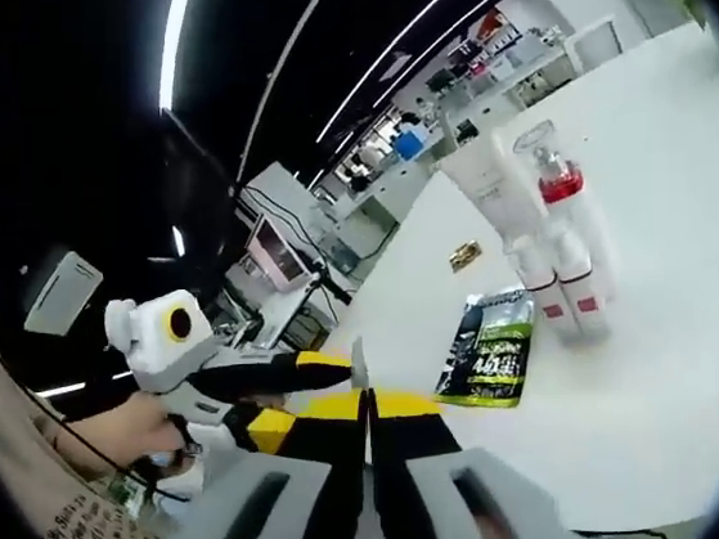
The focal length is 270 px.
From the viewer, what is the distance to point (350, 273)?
426.1 cm

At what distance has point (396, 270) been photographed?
0.70 metres

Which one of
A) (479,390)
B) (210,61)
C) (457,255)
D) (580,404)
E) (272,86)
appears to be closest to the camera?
(580,404)

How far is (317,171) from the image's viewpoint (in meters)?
5.55

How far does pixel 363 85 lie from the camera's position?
4529 mm

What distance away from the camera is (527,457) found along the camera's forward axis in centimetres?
14.4

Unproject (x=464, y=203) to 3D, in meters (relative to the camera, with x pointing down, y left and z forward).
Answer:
(-0.172, -0.274, 0.655)

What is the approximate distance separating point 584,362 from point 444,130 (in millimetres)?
2407

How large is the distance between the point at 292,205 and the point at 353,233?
132.8 centimetres

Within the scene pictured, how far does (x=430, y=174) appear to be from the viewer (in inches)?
105.59

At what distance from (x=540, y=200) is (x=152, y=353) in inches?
12.60

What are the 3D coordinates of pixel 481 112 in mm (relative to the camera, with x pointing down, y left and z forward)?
(-1356, -1042, 1877)

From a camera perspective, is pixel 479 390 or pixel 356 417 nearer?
pixel 356 417

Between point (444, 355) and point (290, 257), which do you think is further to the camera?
point (290, 257)

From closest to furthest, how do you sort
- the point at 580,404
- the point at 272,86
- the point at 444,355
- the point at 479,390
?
the point at 580,404
the point at 479,390
the point at 444,355
the point at 272,86

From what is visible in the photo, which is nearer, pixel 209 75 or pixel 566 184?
pixel 566 184

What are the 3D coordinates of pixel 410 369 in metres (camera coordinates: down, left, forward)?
(0.144, -0.073, 0.364)

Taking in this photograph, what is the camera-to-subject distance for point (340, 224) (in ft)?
13.07

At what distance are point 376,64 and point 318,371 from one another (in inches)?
213.77

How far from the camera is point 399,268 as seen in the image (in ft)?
2.30

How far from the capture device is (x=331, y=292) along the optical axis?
0.99 m

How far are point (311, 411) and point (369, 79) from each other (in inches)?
228.08

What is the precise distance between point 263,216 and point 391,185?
2443 millimetres
